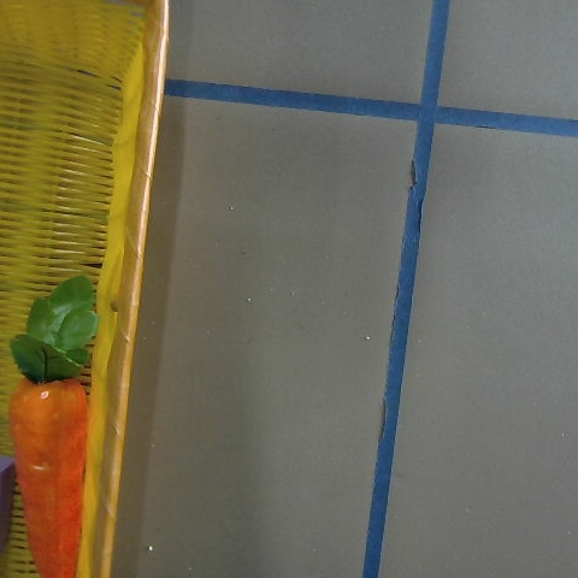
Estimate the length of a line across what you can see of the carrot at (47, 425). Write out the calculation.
Real size ~ 4.1 cm
Opposite edges: (9, 423), (86, 429)
Size in the image = sqrt((86 - 9)**2 + (429 - 423)**2) = 77 px
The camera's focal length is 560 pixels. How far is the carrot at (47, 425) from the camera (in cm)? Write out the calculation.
Depth = focal length * real size / size in the image = 560 * 4.1 / 77 = 29.8 cm
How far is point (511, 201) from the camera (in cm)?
33.9
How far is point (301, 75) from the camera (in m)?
0.336
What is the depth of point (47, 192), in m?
0.334
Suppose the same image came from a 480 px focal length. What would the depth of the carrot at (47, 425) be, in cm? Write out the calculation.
Depth = focal length * real size / size in the image = 480 * 4.1 / 77 = 25.6 cm
